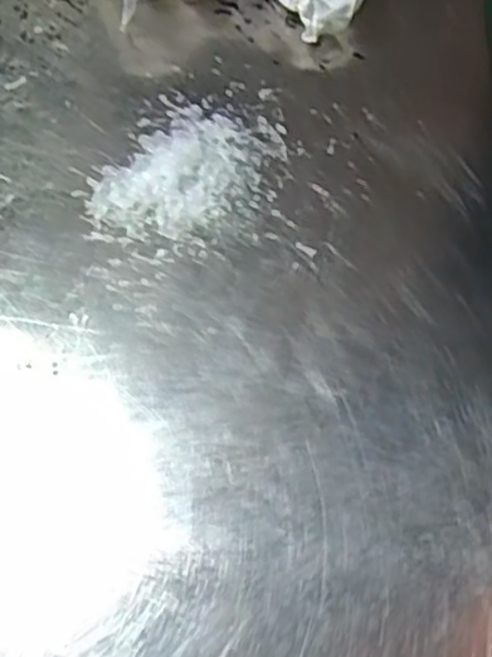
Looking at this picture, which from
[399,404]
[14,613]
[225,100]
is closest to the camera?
[14,613]

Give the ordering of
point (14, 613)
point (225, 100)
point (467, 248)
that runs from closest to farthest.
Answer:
point (14, 613) < point (467, 248) < point (225, 100)

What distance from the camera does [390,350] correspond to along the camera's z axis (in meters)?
0.245

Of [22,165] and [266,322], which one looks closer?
[266,322]

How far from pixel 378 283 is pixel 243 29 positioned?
0.133 meters

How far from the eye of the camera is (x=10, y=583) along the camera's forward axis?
20.2cm

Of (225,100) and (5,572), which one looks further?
(225,100)

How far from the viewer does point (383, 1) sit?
13.27 inches

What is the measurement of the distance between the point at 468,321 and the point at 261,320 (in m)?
0.072

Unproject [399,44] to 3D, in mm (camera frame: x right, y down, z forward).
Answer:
(67, -121, 329)

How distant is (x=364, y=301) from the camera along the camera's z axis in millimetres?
255

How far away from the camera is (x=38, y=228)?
26.5 centimetres

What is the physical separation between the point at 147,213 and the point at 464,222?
11.7cm

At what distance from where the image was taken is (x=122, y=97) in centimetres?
30.0

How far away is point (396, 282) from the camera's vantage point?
10.22 inches

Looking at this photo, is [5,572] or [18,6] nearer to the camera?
[5,572]

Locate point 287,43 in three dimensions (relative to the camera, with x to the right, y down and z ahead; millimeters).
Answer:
(18, -119, 323)

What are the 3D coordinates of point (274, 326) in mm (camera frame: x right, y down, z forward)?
(10, 0, 247)

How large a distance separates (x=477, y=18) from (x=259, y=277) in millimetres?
176

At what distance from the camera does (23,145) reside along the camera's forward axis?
0.285m

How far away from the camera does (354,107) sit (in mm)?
299

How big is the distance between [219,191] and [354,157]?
0.179ft

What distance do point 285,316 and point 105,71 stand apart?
132 millimetres
